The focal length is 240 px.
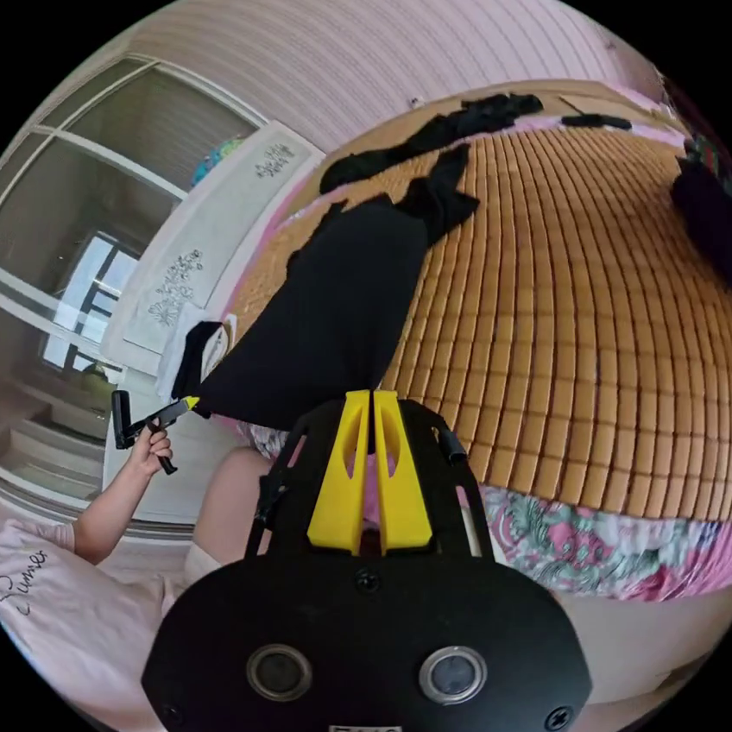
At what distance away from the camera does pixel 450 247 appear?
369mm

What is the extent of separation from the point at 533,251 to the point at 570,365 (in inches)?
6.94

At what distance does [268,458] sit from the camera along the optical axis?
49.6 centimetres

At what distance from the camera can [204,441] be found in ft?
3.99

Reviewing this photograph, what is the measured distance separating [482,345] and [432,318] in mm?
88

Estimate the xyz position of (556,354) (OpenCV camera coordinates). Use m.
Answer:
(0.202, -0.017, 0.210)

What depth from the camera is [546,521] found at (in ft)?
0.51

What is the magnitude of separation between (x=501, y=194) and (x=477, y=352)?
331 mm

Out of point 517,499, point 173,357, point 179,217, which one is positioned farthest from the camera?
point 179,217

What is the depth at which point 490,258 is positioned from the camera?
0.31m

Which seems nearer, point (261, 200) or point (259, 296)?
point (259, 296)

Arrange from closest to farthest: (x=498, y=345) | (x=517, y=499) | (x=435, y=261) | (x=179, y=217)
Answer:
(x=517, y=499) → (x=498, y=345) → (x=435, y=261) → (x=179, y=217)

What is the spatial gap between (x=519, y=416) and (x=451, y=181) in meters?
0.51

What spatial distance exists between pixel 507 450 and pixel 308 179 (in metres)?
1.84

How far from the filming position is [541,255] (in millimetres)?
260

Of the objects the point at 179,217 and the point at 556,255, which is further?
the point at 179,217

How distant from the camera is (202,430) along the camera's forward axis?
121.5 centimetres

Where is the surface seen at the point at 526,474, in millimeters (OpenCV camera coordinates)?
(156, 101, 186)

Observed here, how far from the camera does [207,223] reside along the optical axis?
1.05m

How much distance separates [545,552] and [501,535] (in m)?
0.05

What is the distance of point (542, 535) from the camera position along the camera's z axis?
0.15 m

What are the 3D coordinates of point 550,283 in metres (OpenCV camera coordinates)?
(0.227, -0.108, 0.240)

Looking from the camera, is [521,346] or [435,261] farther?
[435,261]
